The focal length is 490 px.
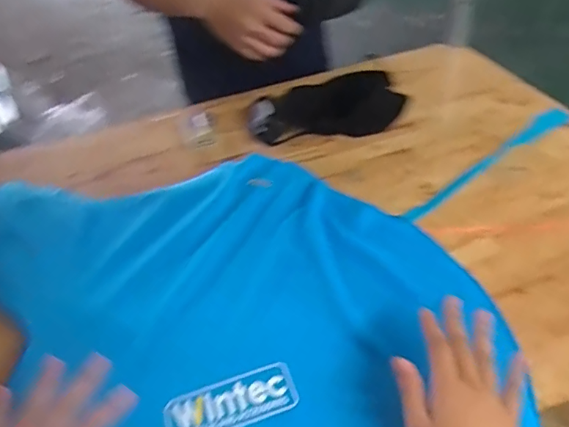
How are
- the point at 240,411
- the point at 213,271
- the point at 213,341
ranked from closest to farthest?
1. the point at 240,411
2. the point at 213,341
3. the point at 213,271

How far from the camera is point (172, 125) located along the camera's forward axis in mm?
1042

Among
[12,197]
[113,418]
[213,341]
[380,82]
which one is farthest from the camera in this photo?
[380,82]

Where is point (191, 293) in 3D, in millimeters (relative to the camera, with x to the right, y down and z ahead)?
(-112, 96, 596)

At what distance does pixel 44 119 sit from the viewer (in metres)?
2.176

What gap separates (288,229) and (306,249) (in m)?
0.046

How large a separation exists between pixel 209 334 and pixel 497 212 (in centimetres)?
45.2

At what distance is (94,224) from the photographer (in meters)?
0.696

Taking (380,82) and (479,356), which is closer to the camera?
(479,356)

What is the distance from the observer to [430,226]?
0.705m

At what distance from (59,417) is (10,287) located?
30.7cm

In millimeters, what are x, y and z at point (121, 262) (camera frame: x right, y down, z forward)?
(-213, 64, 642)

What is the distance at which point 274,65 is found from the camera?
3.802 ft

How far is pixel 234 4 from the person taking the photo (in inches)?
31.55

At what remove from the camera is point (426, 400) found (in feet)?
1.361

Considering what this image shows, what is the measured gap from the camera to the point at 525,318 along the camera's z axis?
1.921 ft

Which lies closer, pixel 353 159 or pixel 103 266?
pixel 103 266

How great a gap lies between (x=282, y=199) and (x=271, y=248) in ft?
0.297

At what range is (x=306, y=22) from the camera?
1130 mm

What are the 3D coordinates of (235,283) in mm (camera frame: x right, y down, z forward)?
(-60, 85, 603)

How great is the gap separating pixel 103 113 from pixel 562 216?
2254 mm

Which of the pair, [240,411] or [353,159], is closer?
[240,411]

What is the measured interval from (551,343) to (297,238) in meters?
0.318
